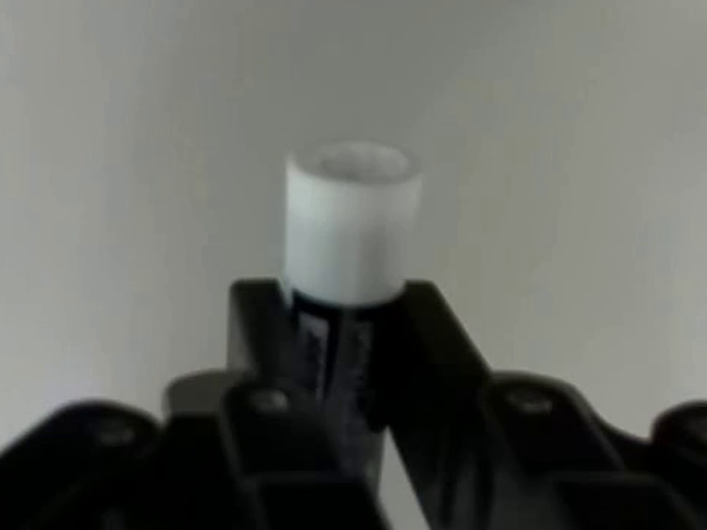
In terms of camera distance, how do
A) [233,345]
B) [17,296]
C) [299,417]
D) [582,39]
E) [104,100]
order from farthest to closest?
[582,39]
[104,100]
[17,296]
[233,345]
[299,417]

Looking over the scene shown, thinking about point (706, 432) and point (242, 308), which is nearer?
point (706, 432)

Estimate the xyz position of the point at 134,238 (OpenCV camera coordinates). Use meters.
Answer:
(-0.055, -0.007, 0.271)

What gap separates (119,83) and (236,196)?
0.159ft

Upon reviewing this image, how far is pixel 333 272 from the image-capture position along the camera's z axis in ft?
0.513

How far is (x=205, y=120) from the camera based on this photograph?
29.7 cm

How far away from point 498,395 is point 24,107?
0.193 metres

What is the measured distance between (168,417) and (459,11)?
24.1 centimetres

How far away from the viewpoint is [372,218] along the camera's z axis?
15.5 centimetres

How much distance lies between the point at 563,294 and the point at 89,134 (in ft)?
0.425

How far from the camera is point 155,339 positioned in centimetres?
25.7

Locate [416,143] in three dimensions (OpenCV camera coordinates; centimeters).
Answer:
(1.6, -3.4, 31.0)

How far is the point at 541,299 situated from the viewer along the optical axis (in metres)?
0.292

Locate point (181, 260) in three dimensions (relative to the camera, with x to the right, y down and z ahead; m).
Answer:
(-0.043, -0.001, 0.271)

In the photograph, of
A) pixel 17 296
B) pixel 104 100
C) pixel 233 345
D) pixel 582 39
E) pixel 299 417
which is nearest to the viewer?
pixel 299 417

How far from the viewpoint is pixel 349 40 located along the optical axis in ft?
1.070

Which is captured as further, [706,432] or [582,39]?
[582,39]

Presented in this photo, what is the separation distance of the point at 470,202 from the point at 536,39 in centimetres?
7.0

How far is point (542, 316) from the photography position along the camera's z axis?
0.949ft

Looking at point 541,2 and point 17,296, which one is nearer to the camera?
point 17,296

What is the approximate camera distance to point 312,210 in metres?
0.155

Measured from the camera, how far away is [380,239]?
0.157m
